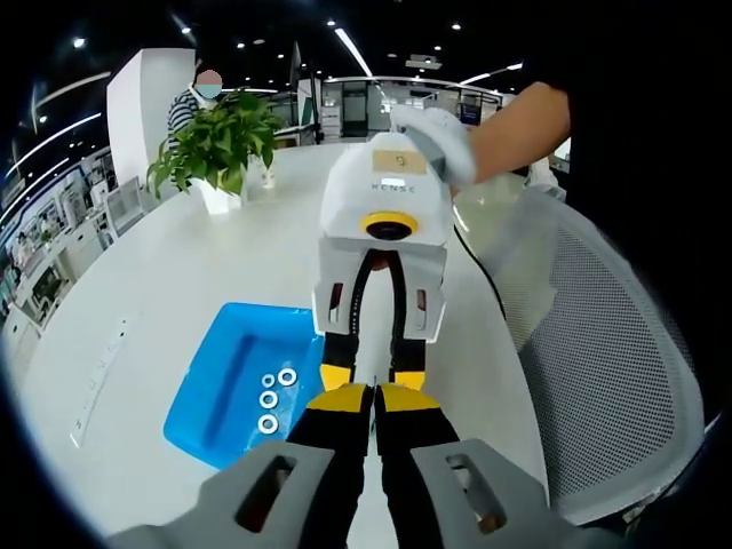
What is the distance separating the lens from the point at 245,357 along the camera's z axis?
23.6 centimetres

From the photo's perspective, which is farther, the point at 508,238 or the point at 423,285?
the point at 508,238

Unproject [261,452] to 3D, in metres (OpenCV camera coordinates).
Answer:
(-0.030, 0.049, 0.048)

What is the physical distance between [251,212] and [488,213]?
104.18 inches

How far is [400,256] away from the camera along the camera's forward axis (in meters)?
0.161

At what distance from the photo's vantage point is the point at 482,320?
0.921ft

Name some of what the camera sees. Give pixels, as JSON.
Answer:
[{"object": "ceiling lights", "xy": [349, 44]}]

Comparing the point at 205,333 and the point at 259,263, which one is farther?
the point at 259,263

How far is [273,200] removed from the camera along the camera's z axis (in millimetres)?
620

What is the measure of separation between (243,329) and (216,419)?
110 millimetres

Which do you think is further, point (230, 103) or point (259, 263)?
point (230, 103)

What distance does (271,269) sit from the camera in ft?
1.211

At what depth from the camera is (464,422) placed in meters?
0.182

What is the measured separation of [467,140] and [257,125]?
1.866 feet

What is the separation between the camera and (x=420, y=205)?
10.2cm

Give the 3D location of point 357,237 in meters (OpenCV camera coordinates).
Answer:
(-0.007, -0.021, 0.132)

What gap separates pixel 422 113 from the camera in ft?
0.344

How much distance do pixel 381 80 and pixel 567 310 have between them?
6435mm
